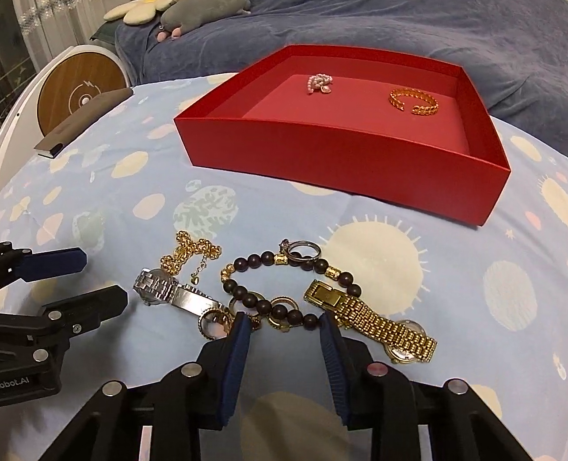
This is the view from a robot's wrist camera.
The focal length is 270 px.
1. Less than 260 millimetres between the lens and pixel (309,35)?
no
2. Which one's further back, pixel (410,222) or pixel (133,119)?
pixel (133,119)
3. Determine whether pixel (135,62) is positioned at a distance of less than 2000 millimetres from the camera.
yes
